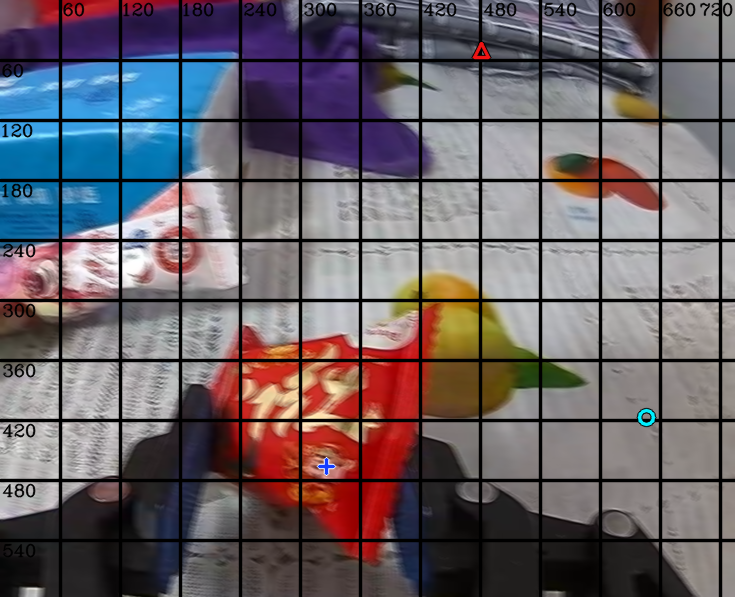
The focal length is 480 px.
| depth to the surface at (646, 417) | 147 mm. |
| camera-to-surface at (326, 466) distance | 93 mm. |
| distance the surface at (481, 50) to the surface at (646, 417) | 307 mm. |
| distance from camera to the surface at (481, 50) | 344 mm. |
